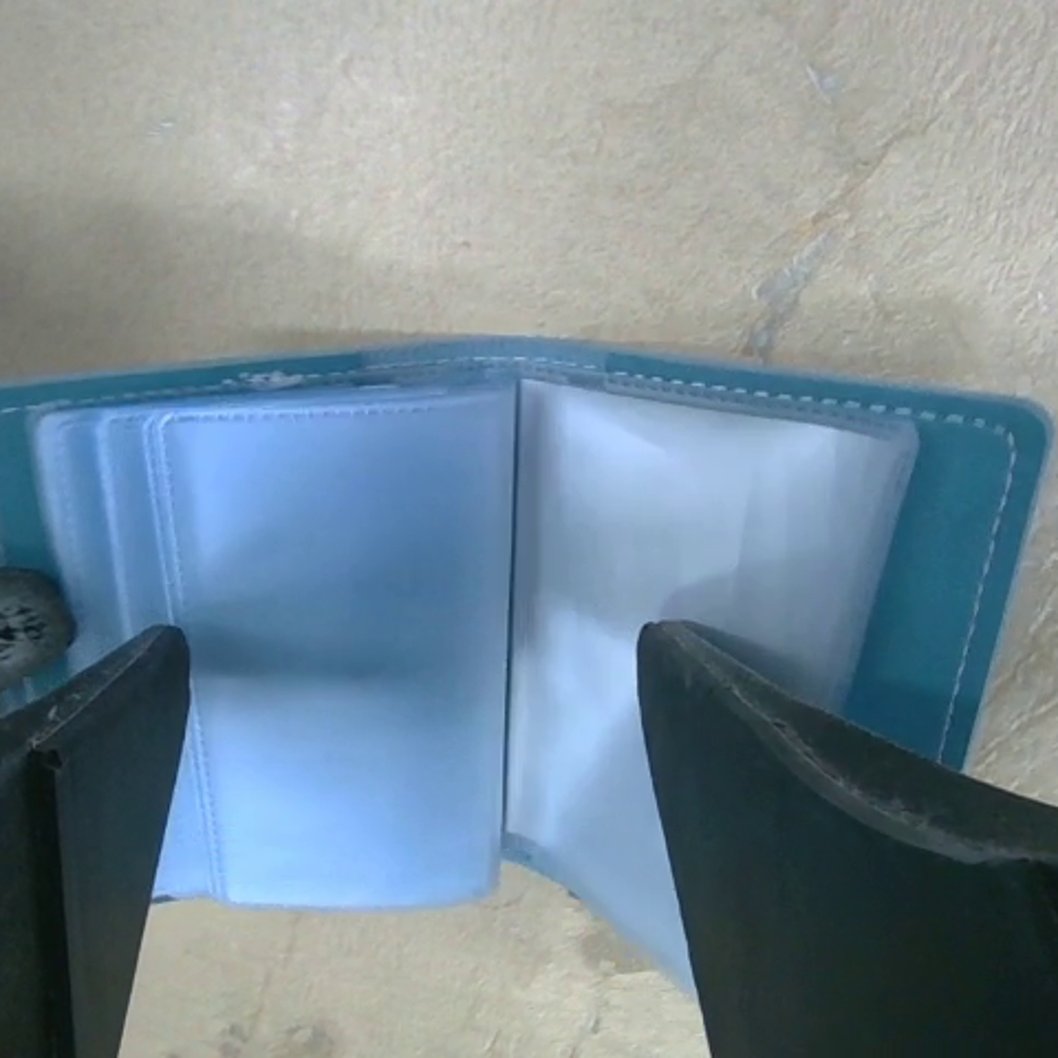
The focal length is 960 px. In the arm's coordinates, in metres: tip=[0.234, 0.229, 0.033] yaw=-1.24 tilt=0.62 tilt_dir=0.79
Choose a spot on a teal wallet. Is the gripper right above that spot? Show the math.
Teal wallet: pixel (413, 519)
Where the gripper would land: (411, 642)
Error right in the image ~ 0.000 m
Error up in the image ~ 0.020 m
Image right, in the arm's axes = (cos(yaw), sin(yaw)) = (cos(-1.24), sin(-1.24)) = (0.325, -0.946)
Image up, in the arm's axes = (-sin(yaw), cos(yaw)) = (0.946, 0.325)
Move = error right * image right + error up * image up = 0.000 * (0.325, -0.946) + 0.020 * (0.946, 0.325) = (0.019, 0.007) m
New position = tip + move = (0.234, 0.229) + (0.019, 0.007) = (0.253, 0.236) m
Length of the move = sqrt(0.019**2 + 0.007**2) = 0.02025 m
Lined up (within 0.02 m)? 0.02025 >= 0.02, so no
